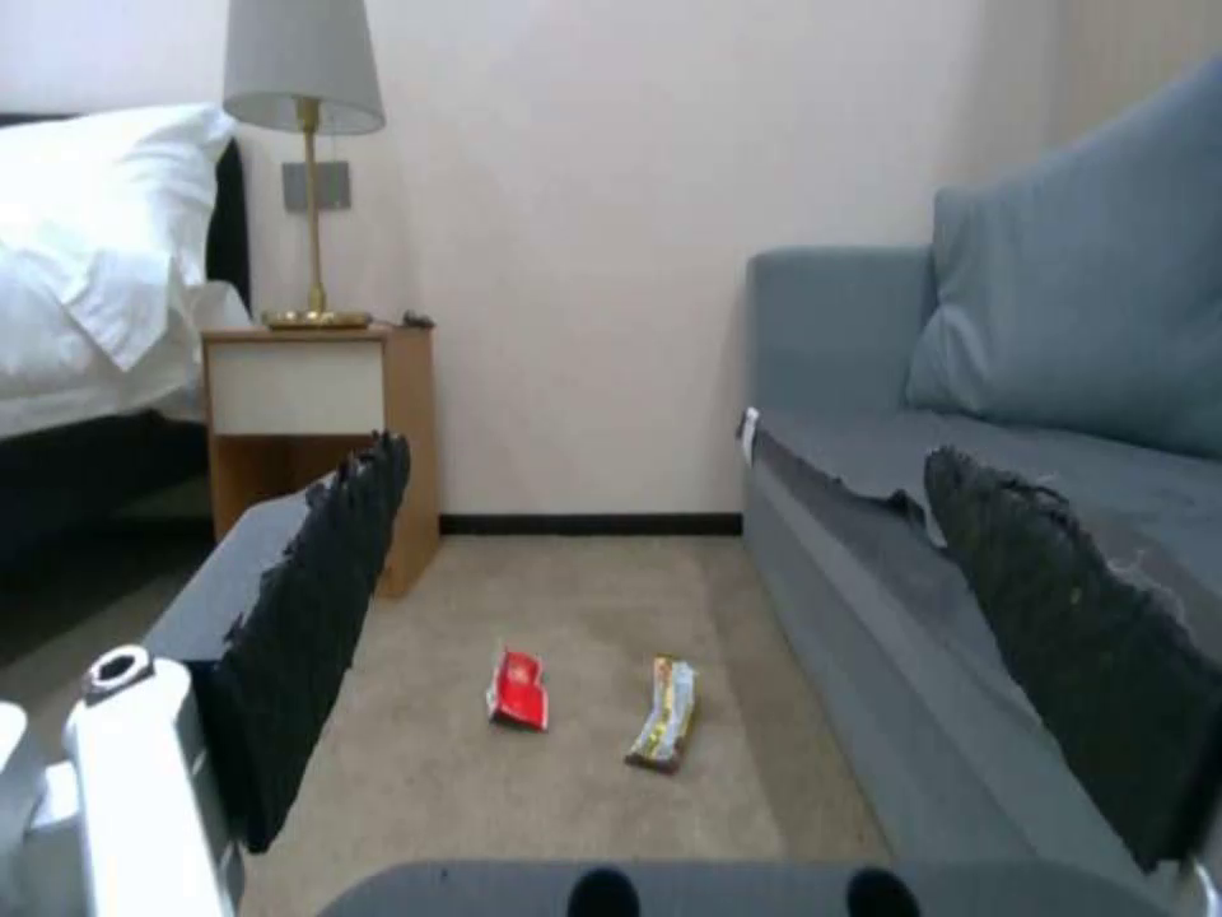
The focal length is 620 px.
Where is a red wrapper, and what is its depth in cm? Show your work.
Location: (516, 696)
Endpoints: (491, 683), (546, 694)
Span in pixels = sqrt((546 - 491)**2 + (694 - 683)**2) = 56 px
Real span ~ 8.9 cm
Depth = focal length * real span / span in pixels = 620 * 8.9 / 56 = 98.5 cm
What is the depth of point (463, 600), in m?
1.366
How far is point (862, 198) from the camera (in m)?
1.622
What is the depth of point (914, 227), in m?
1.627
